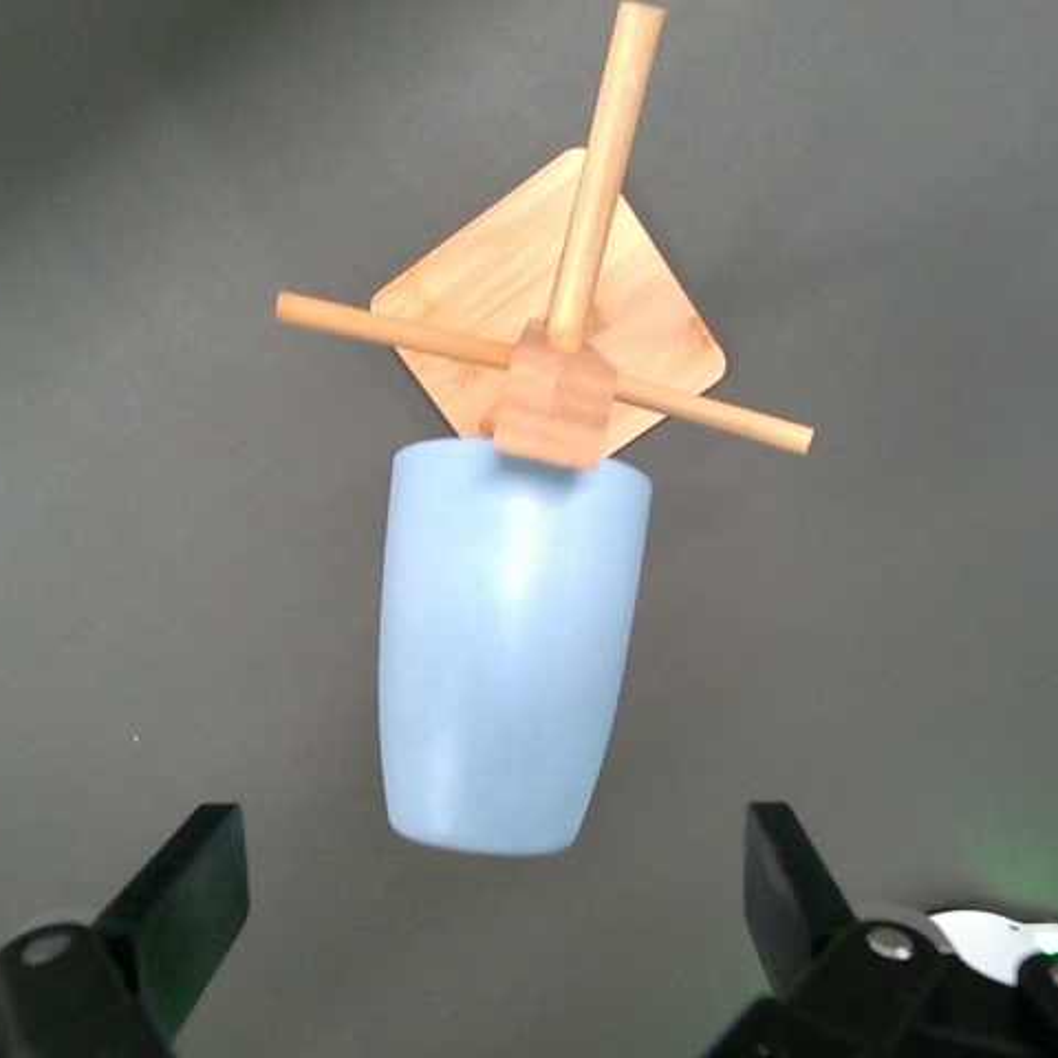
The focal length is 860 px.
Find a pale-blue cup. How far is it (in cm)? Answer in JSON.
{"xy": [512, 571], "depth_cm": 21.8}
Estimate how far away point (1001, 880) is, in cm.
62.4
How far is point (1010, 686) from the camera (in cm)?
58.7
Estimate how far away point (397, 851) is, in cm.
61.9
